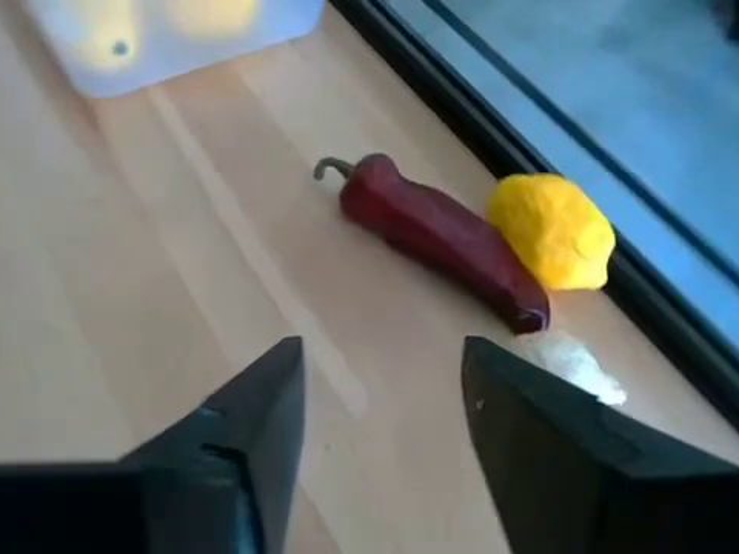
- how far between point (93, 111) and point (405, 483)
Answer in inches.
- 10.1 in
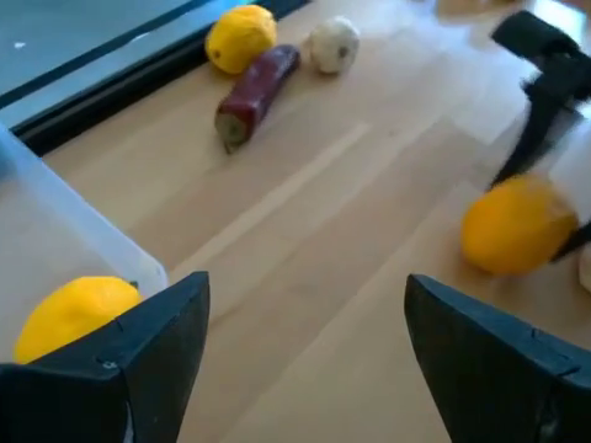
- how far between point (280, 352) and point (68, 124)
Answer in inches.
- 9.2 in
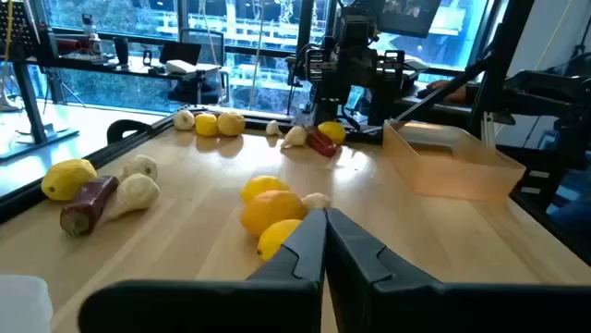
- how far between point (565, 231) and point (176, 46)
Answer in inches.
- 101.2 in
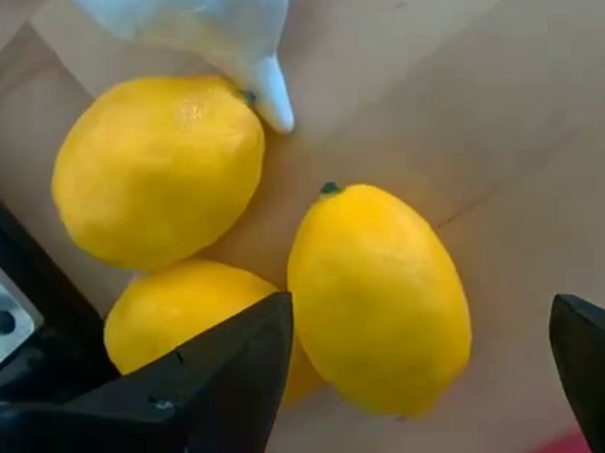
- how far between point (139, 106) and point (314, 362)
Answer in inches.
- 3.4 in
